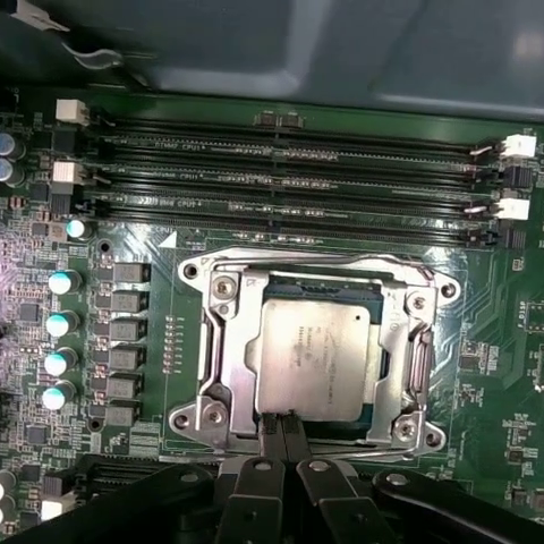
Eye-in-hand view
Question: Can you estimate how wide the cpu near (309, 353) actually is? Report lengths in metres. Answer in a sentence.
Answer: The width across the cpu near (309, 353) works out to 0.041 metres.

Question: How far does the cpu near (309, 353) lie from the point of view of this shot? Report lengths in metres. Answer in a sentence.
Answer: The photo places the cpu near (309, 353) at a depth of 0.160 metres.

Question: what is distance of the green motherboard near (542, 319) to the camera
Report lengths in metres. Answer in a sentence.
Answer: The range from the camera to the green motherboard near (542, 319) is 0.167 metres.

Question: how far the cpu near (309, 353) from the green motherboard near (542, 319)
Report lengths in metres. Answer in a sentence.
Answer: The 3D distance between the cpu near (309, 353) and the green motherboard near (542, 319) comes to 0.089 metres.

